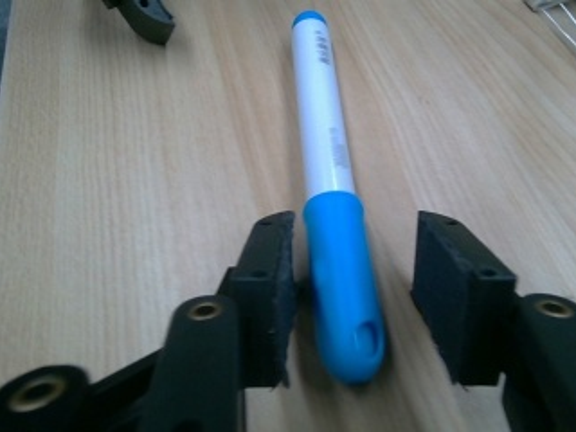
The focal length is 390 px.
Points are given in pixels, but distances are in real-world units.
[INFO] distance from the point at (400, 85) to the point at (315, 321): 99 millimetres
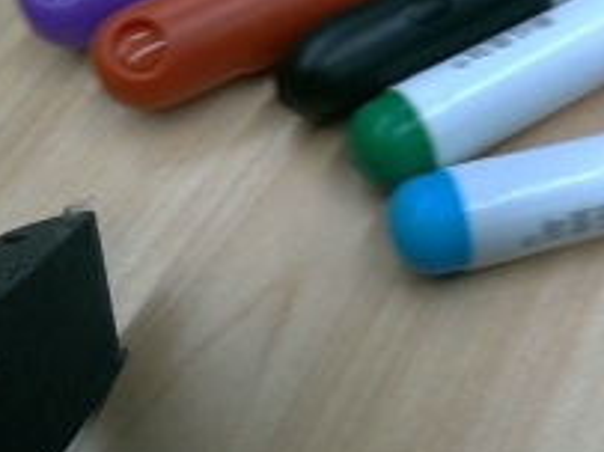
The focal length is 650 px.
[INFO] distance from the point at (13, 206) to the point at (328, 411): 62 millimetres
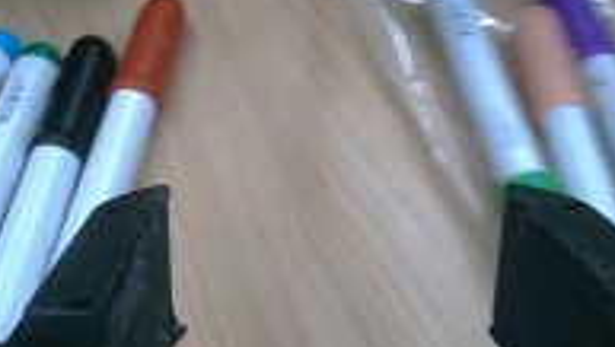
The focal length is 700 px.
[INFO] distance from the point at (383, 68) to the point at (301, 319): 98 millimetres
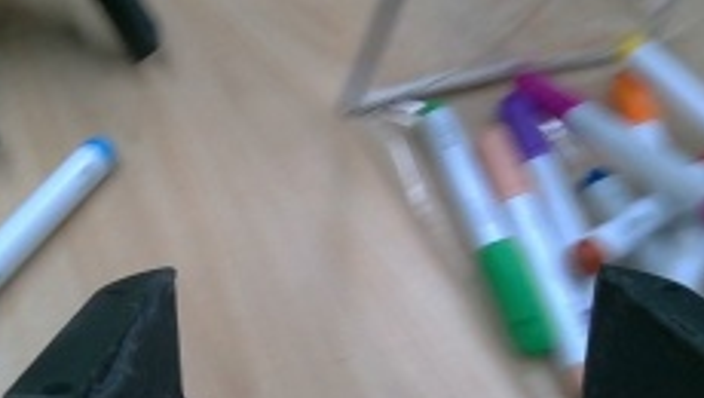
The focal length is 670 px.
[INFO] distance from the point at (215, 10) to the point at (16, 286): 200 millimetres
